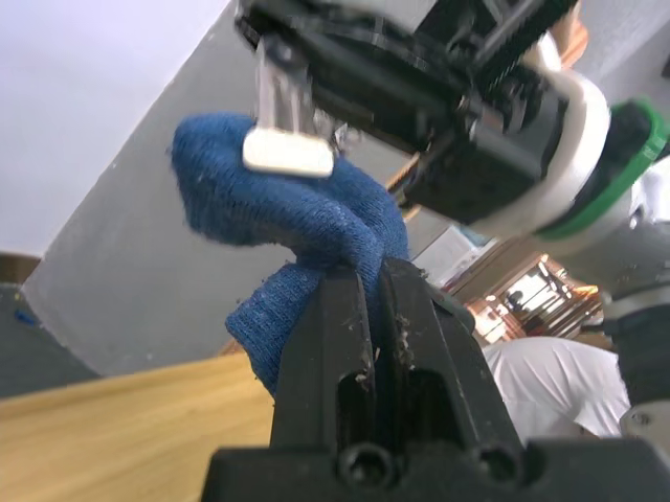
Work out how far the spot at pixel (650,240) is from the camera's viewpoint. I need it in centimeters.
15.6

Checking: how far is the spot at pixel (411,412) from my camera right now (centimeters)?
6.4

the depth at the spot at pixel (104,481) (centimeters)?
26.0

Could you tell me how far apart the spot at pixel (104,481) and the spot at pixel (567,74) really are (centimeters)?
33.5

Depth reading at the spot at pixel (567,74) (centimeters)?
13.5

